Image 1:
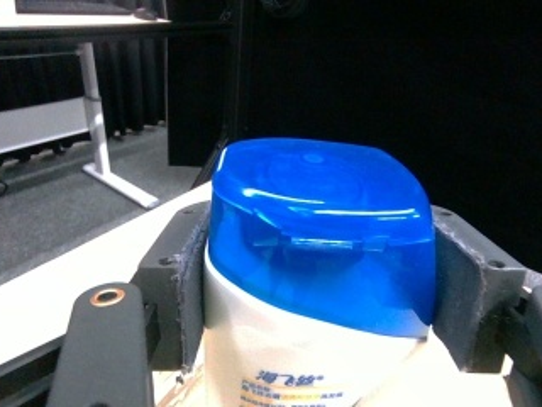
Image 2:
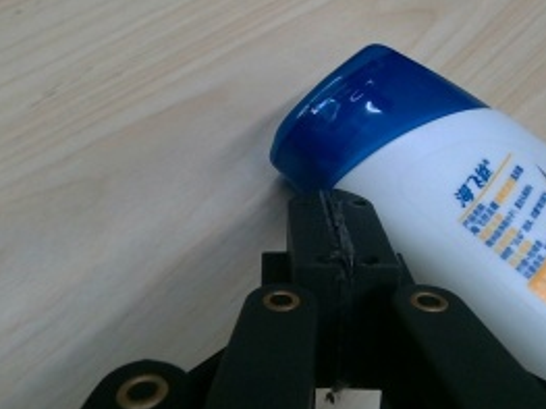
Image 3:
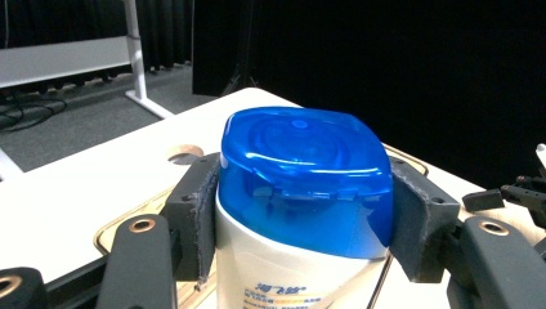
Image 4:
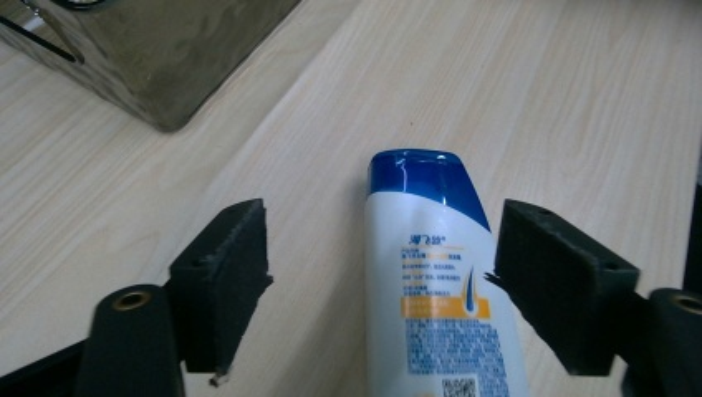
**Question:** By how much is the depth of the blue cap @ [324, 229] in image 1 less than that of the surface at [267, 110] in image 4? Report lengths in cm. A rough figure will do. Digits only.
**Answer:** 13

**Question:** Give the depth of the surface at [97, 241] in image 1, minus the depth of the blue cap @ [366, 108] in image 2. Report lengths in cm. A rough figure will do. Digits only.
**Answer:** 30

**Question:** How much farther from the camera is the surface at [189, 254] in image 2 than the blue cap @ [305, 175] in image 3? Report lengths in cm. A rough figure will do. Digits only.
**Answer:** 5

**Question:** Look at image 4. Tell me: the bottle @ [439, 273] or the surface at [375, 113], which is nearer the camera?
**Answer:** bottle @ [439, 273]

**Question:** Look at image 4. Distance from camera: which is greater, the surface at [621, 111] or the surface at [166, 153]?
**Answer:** surface at [621, 111]

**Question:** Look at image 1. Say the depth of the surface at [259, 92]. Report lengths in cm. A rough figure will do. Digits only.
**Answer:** 137

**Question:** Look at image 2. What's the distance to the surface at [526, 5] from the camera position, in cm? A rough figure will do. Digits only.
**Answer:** 18

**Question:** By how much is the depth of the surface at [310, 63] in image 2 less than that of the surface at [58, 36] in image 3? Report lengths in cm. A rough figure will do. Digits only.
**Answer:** 135

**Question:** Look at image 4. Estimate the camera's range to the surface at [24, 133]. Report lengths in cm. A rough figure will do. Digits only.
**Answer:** 18

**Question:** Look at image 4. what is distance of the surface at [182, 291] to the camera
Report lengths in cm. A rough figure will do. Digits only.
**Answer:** 7

